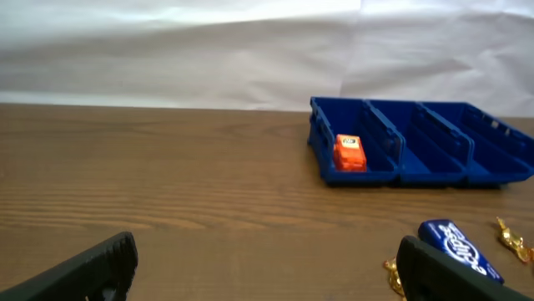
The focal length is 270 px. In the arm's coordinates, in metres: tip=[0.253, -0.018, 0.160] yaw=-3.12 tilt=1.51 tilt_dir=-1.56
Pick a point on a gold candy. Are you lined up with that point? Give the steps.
Gold candy: pixel (511, 238)
Spot straight below the gripper: below the picture
Gap right in the picture ≈ 0.294 m
Gap up in the picture ≈ 0.172 m
Picture right, in the arm's axes = (cos(yaw), sin(yaw)) = (cos(-3.12), sin(-3.12)) = (-1.000, -0.022)
Picture up, in the arm's axes = (-sin(yaw), cos(yaw)) = (0.022, -1.000)
Move = gap right × picture right + gap up × picture up = 0.294 × (-1.000, -0.022) + 0.172 × (0.022, -1.000) = (-0.290, -0.178) m
New position = tip + move = (0.253, -0.018) + (-0.290, -0.178) = (-0.037, -0.196) m
Distance to move = √((-0.290)² + (-0.178)²) = 0.340 m
Lined up (within 0.02 m)? 0.340 ≥ 0.02, so no
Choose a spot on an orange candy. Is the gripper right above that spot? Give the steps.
Orange candy: pixel (349, 155)
Spot straight below the gripper: below the picture
Gap right in the picture ≈ 0.119 m
Gap up in the picture ≈ 0.277 m
Picture right, in the arm's axes = (cos(yaw), sin(yaw)) = (cos(-3.12), sin(-3.12)) = (-1.000, -0.022)
Picture up, in the arm's axes = (-sin(yaw), cos(yaw)) = (0.022, -1.000)
Move = gap right × picture right + gap up × picture up = 0.119 × (-1.000, -0.022) + 0.277 × (0.022, -1.000) = (-0.113, -0.280) m
New position = tip + move = (0.253, -0.018) + (-0.113, -0.280) = (0.140, -0.298) m
Distance to move = √((-0.113)² + (-0.280)²) = 0.302 m
Lined up (within 0.02 m)? 0.302 ≥ 0.02, so no
